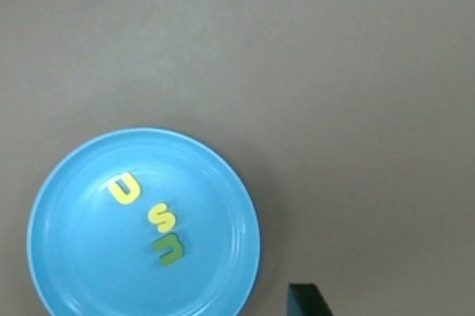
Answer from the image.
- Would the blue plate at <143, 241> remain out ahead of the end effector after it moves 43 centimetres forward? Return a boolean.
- false
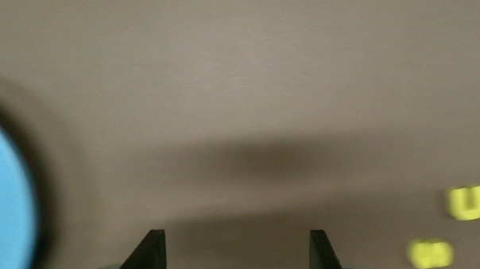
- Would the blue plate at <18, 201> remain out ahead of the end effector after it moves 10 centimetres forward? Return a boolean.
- false
